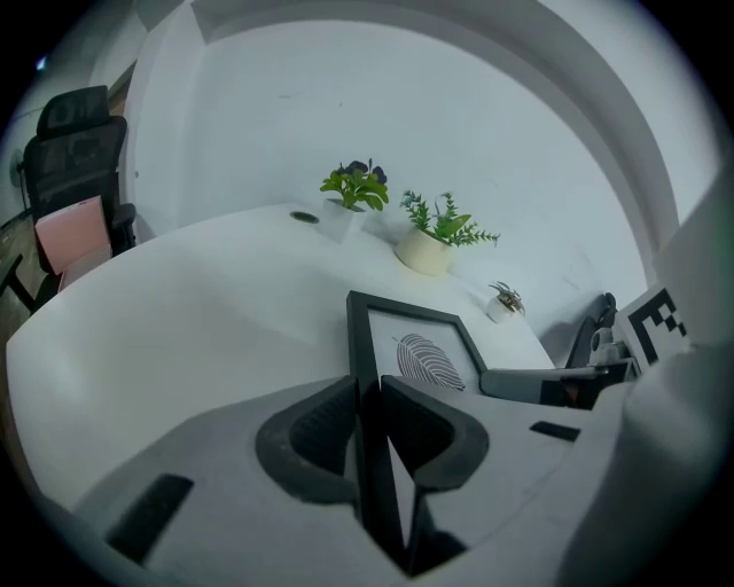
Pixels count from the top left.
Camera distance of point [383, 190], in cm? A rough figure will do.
Depth: 28 centimetres.
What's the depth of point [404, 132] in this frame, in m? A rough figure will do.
0.32 metres.
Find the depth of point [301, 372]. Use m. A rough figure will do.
That's 0.11 metres.
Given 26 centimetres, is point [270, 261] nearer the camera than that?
yes
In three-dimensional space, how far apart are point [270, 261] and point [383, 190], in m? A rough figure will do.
roughly 0.22 metres
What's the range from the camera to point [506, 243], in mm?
Its depth is about 399 millimetres.
